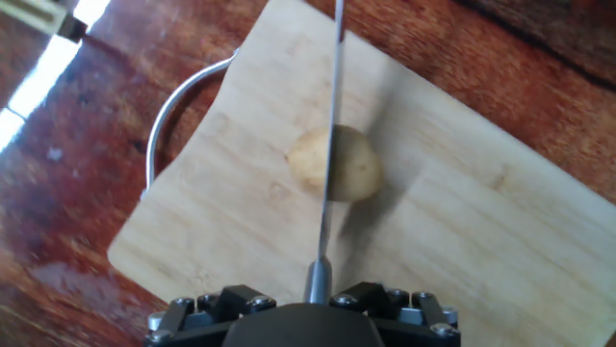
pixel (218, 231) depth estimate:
0.31 m
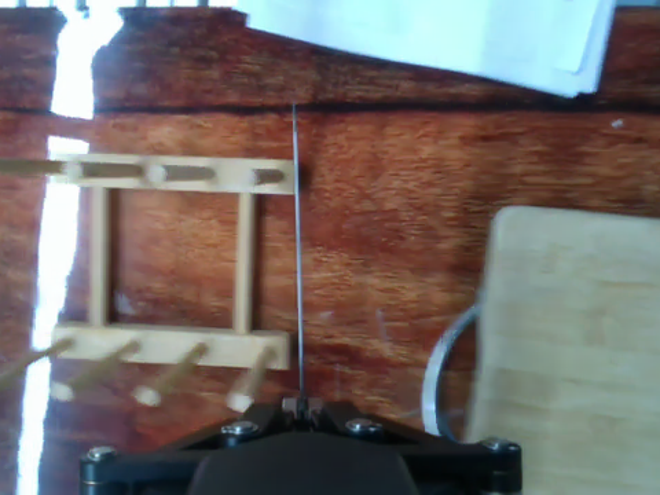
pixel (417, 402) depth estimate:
0.40 m
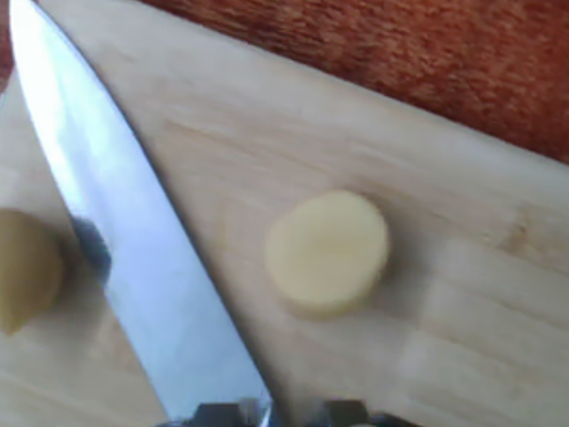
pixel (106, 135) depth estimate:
0.33 m
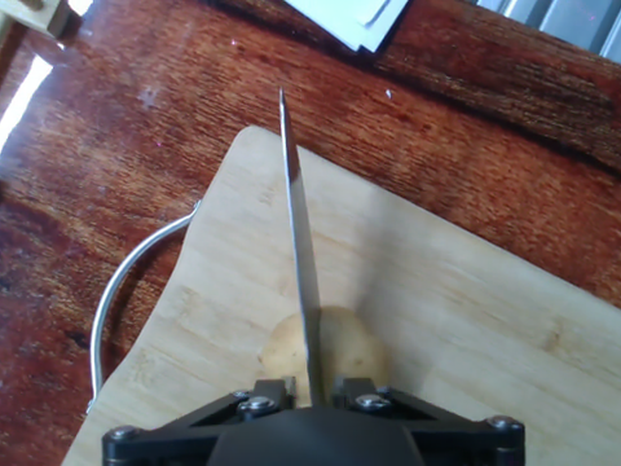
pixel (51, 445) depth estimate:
0.34 m
